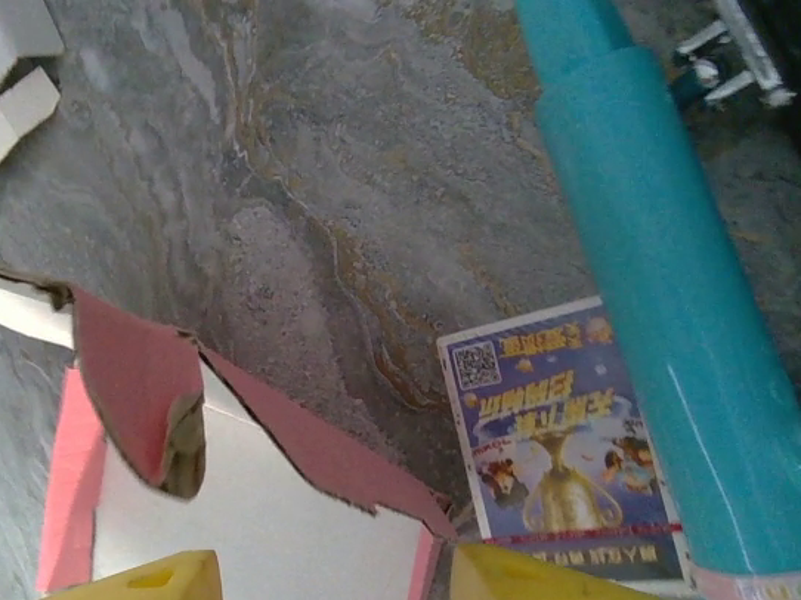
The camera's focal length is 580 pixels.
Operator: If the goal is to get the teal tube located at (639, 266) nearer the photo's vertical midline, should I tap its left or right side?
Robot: right
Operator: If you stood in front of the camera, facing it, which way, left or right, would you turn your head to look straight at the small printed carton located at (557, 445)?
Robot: left
